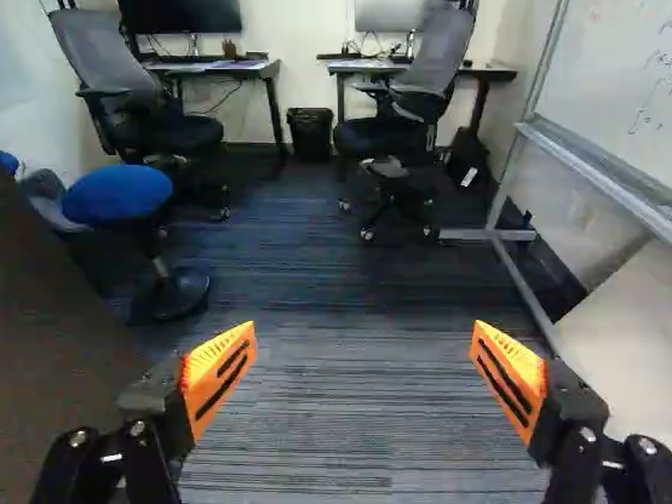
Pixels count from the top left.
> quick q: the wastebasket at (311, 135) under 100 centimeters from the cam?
no
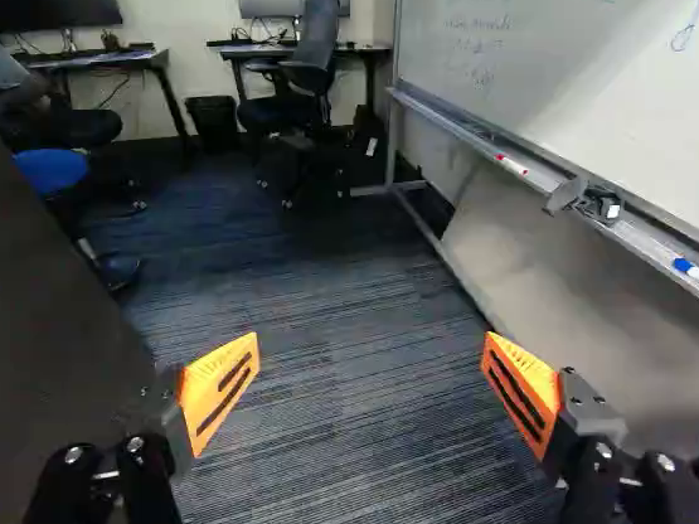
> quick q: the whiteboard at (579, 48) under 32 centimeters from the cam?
no
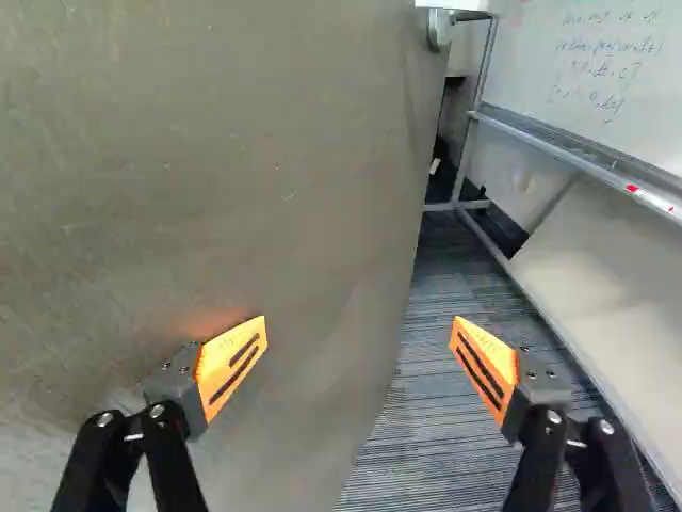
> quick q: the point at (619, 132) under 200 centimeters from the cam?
yes
